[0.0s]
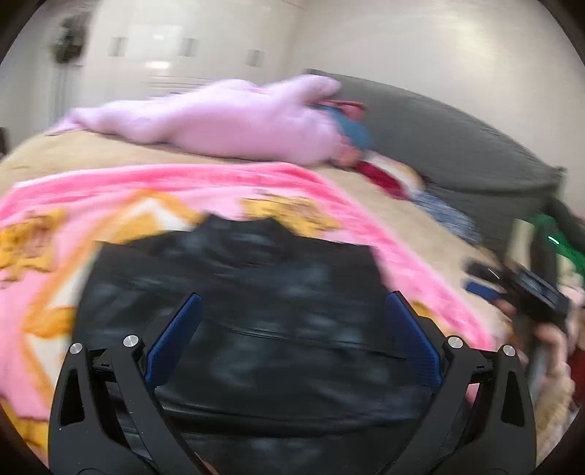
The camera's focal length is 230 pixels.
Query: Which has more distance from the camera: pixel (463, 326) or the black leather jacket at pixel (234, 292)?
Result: Pixel (463, 326).
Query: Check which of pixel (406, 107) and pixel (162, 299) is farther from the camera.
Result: Pixel (406, 107).
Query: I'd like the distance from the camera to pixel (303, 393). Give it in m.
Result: Approx. 0.190 m.
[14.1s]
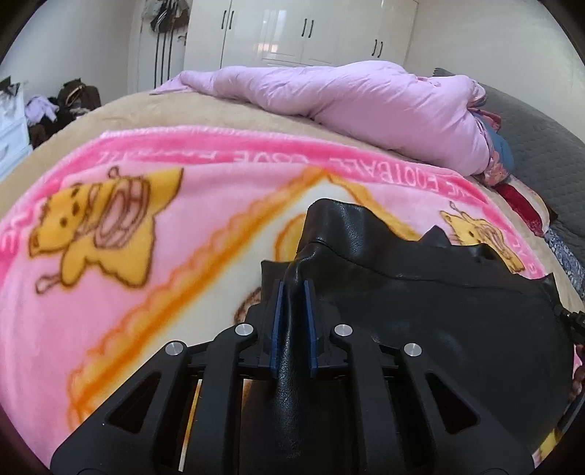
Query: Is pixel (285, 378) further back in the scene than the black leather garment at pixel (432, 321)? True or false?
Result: False.
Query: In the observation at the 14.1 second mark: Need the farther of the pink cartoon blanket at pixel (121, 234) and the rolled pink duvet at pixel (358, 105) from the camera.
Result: The rolled pink duvet.
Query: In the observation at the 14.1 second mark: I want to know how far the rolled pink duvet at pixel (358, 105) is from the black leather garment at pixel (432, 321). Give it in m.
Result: Approx. 0.591 m.
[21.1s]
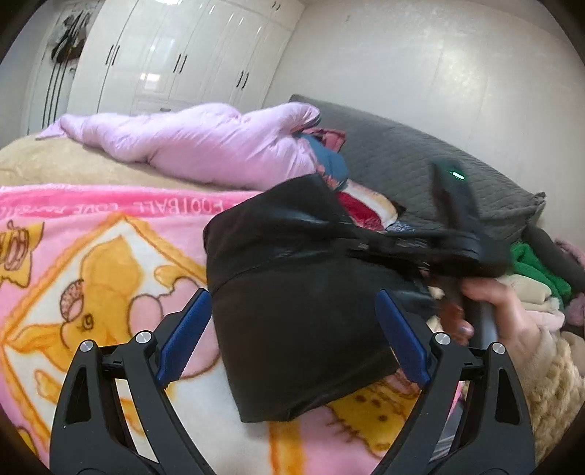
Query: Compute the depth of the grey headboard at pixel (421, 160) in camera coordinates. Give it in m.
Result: Approx. 1.130 m.
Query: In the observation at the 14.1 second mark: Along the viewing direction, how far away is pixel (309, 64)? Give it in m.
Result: Approx. 1.873 m.
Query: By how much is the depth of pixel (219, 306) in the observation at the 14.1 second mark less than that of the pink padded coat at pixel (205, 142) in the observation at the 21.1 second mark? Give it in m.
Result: 0.513 m.
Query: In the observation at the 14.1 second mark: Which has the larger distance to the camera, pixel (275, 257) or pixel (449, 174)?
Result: Pixel (449, 174).
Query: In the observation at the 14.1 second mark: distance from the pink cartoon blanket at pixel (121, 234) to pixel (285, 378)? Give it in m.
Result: Approx. 0.204 m.
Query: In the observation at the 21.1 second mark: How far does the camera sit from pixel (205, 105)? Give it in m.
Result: Approx. 0.750 m.
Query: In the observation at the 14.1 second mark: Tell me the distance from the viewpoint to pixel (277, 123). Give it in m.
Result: Approx. 0.605 m.
